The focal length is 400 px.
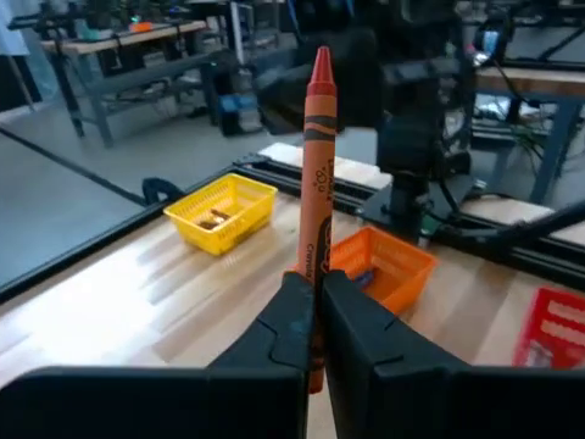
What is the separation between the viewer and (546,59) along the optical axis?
1370mm

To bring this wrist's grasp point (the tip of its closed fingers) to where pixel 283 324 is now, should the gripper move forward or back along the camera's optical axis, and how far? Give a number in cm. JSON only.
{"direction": "back", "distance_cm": 3.8}

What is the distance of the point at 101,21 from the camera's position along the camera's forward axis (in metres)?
3.22

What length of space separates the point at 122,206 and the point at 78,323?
2.17 metres

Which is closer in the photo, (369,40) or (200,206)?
(369,40)

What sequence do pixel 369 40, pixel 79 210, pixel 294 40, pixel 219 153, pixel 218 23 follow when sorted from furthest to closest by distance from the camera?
pixel 218 23
pixel 219 153
pixel 79 210
pixel 294 40
pixel 369 40

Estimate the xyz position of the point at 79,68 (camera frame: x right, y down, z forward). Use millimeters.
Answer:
(-1709, -1208, 3096)

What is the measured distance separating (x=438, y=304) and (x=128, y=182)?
269.0cm

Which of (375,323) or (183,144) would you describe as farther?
(183,144)

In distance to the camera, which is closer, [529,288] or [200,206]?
[529,288]

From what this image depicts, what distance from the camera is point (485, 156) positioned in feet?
8.00

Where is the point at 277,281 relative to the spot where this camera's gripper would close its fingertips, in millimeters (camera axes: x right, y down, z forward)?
(-28, 65, 433)

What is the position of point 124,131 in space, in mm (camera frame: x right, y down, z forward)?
(-1602, -843, 3709)

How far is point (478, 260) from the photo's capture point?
0.55 m

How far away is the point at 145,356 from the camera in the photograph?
447 mm

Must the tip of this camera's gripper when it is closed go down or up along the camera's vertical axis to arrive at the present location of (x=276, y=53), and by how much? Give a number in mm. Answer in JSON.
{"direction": "up", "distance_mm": 133}

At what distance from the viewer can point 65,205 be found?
2.55 meters

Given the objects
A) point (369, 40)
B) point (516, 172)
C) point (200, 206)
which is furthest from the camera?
point (516, 172)

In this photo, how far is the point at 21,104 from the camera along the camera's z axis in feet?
14.24

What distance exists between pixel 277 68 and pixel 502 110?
9.601 ft

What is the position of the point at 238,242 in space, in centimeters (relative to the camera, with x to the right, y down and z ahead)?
(-8.6, 3.6, 62.2)

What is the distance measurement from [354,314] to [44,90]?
5.16 m

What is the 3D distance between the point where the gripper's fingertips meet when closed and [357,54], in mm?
179

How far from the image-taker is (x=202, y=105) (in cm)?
411.4

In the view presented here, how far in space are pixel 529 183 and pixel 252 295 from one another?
213.3 centimetres

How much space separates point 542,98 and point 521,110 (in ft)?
5.32

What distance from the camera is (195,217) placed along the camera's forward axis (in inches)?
25.92
